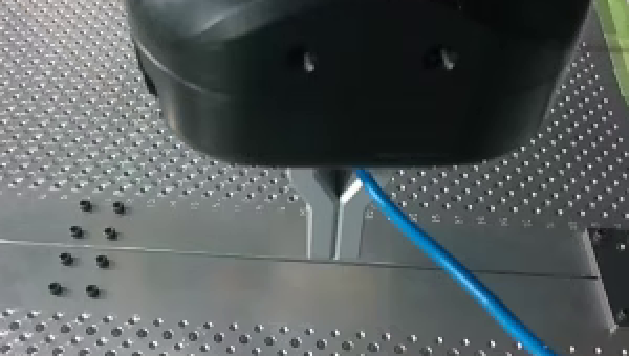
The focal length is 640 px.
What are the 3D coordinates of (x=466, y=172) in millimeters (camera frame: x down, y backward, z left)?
(-5, -618, -145)

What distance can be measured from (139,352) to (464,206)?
31.2 cm

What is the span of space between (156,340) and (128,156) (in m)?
0.209

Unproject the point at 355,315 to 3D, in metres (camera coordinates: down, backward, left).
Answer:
(0.109, -0.503, -0.033)

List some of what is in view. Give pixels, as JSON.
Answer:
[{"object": "thin blue cable", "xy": [485, 298]}]

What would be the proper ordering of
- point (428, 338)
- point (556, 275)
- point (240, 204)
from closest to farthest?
point (428, 338) → point (556, 275) → point (240, 204)

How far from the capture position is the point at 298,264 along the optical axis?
534 mm

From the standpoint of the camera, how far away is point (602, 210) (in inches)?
23.27

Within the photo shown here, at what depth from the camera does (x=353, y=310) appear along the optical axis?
50.6cm

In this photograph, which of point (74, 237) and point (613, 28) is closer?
point (74, 237)

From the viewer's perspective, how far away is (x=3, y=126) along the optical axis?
0.636 metres

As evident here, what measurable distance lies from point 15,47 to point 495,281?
57.9 cm

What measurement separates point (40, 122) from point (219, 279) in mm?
273

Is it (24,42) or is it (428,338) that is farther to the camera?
(24,42)

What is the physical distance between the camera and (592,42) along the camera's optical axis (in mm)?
770

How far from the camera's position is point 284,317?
499mm

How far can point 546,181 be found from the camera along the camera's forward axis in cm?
61.3

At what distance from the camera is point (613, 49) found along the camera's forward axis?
76.3cm
